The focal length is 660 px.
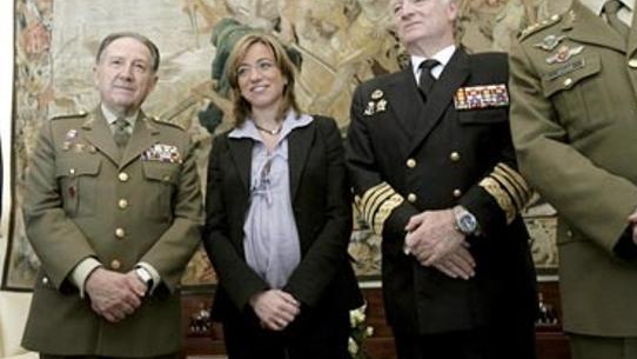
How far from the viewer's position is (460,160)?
1.75 m

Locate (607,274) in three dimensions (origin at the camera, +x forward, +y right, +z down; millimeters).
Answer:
(1425, 606, 198)

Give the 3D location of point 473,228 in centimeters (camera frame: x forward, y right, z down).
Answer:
(163, 38, 12)

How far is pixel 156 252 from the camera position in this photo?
1890mm

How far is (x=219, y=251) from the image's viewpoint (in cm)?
197

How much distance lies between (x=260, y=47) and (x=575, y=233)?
112 cm

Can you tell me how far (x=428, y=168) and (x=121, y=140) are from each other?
3.13 feet

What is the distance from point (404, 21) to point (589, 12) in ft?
1.70

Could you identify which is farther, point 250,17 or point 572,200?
point 250,17

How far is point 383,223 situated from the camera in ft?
5.64

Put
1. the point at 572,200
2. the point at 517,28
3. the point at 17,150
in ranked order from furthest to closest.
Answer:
1. the point at 17,150
2. the point at 517,28
3. the point at 572,200

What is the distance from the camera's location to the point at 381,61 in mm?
3311

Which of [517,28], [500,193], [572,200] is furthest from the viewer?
[517,28]

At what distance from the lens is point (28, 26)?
12.3ft

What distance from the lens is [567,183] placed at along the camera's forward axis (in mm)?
1413

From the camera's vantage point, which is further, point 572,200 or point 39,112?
point 39,112

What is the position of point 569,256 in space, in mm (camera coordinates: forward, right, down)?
(1506, 558, 168)

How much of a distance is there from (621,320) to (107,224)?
1353 millimetres

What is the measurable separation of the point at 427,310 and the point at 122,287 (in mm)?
805

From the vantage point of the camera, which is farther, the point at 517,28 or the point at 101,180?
the point at 517,28

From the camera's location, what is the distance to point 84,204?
1945 mm

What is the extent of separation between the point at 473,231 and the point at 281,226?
0.60 metres

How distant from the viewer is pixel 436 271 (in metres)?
1.69
